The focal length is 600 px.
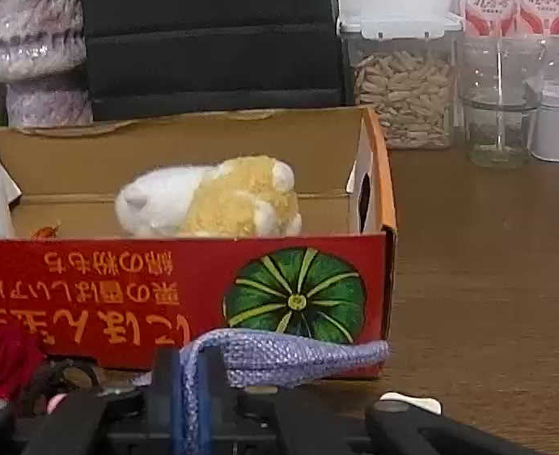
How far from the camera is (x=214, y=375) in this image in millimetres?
111

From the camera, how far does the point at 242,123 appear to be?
1.488ft

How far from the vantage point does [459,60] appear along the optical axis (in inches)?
21.08

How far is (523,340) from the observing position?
0.932 ft

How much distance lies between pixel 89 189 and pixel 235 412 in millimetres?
422

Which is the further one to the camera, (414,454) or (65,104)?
(65,104)

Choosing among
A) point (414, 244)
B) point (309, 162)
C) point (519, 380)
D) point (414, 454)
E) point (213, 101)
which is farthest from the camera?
point (213, 101)

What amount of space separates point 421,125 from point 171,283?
38.5cm

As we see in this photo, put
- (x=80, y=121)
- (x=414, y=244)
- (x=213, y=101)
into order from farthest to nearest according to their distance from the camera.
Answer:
1. (x=80, y=121)
2. (x=213, y=101)
3. (x=414, y=244)

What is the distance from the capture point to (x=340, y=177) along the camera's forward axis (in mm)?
464

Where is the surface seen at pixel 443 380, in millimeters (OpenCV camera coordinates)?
(76, 69, 262)

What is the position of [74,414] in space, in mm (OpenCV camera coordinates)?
(-30, 29, 85)

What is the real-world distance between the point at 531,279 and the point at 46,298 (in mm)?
269

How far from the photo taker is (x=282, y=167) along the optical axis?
366 mm

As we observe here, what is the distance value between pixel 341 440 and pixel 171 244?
169 millimetres

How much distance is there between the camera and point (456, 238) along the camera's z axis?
393 millimetres

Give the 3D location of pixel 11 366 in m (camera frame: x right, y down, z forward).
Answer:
(-0.117, 0.063, 0.244)

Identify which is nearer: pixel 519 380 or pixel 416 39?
pixel 519 380

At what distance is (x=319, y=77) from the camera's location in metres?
0.550

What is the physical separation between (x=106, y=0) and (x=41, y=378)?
0.440m

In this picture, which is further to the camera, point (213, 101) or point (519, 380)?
point (213, 101)

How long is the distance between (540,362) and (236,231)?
0.559 feet

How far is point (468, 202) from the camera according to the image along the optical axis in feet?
1.471
